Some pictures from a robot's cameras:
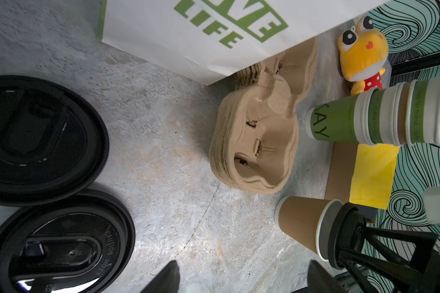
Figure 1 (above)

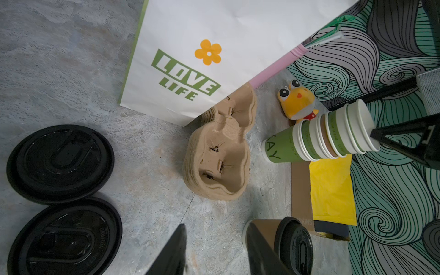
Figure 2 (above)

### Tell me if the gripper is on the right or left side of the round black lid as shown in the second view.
left

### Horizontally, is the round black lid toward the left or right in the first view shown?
left

